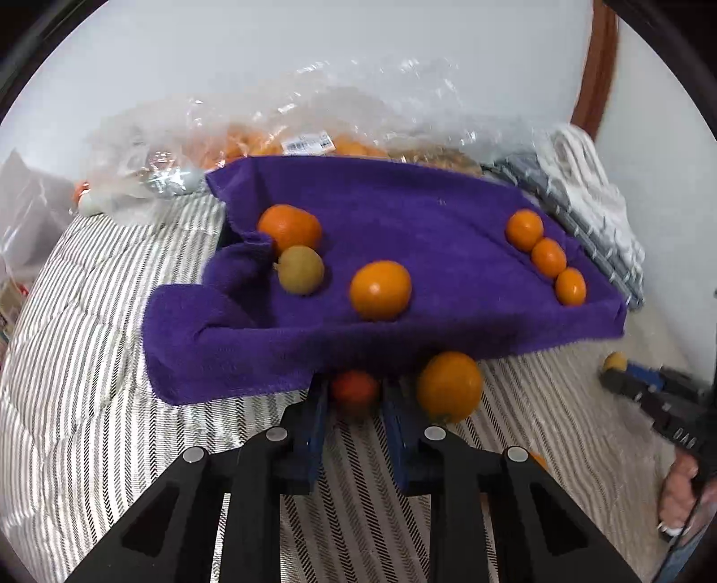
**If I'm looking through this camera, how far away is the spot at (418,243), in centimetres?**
21.1

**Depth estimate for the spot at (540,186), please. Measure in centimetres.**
30.9

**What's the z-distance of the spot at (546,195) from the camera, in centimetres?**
30.8

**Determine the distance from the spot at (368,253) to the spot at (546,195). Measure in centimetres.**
32.6

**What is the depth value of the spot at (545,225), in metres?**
0.249

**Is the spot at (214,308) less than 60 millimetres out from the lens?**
Nope.

